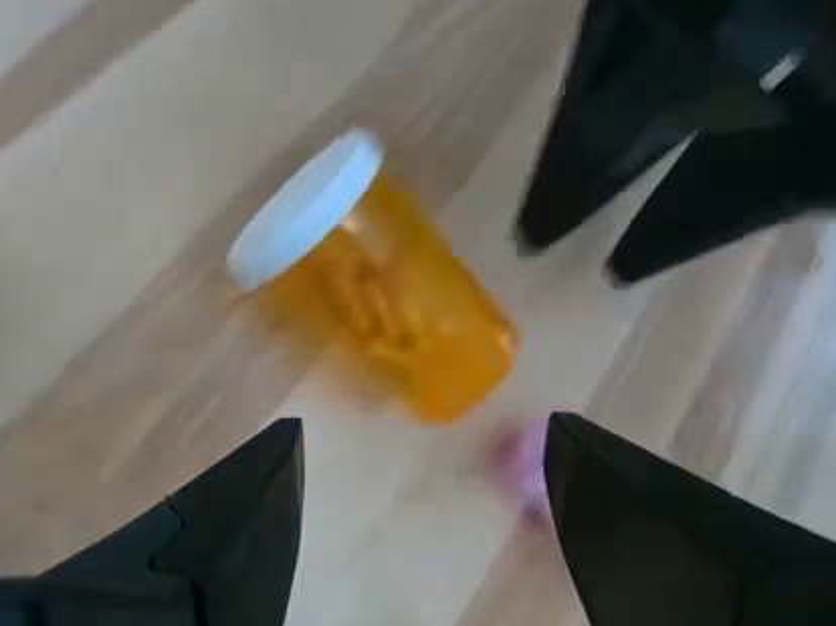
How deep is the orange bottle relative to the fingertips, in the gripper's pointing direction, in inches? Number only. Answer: 2.4
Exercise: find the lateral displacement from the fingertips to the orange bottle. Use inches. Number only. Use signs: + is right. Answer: -0.3
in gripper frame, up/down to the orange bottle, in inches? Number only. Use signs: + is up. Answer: 0.4
